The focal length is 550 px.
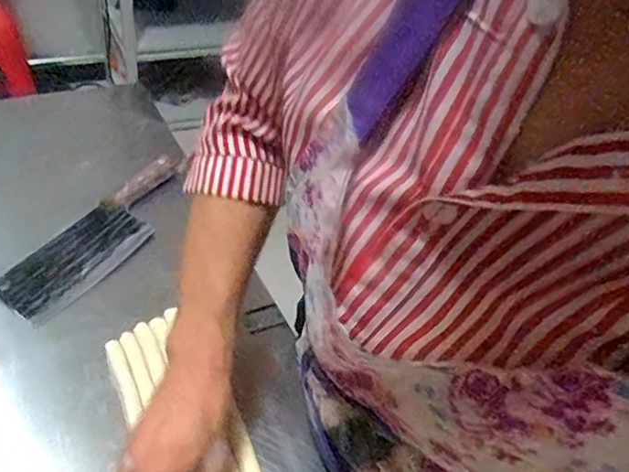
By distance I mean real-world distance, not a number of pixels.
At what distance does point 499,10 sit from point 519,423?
150 millimetres

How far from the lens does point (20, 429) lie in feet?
1.532

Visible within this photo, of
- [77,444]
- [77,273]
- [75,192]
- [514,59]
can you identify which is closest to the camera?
[514,59]

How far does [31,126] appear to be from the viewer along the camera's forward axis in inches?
26.00

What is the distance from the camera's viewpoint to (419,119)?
8.96 inches

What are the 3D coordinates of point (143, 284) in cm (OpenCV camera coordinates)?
(-18.8, 5.3, 59.2)

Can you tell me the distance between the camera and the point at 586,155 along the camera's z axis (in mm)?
179

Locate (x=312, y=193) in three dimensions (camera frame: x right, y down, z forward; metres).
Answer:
(-0.001, -0.022, 0.282)

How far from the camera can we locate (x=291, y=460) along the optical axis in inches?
18.82

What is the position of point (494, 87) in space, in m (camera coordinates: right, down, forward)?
(0.064, -0.053, 0.202)

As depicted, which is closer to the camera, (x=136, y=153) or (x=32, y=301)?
(x=32, y=301)

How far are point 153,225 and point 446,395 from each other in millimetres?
500

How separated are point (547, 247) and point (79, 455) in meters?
0.429

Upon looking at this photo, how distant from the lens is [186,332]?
403mm

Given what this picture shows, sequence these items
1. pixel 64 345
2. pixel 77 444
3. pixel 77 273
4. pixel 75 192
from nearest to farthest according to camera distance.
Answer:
pixel 77 444 < pixel 64 345 < pixel 77 273 < pixel 75 192

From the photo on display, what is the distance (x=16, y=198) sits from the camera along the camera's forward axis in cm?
66.9

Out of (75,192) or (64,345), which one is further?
(75,192)

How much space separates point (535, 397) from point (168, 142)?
2.467 ft

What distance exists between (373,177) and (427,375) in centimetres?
8.7

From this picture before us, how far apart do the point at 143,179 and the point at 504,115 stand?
1.870 ft

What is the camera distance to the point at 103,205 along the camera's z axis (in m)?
0.650

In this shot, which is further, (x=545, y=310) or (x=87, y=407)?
(x=87, y=407)

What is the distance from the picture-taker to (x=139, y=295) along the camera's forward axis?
1.903 feet
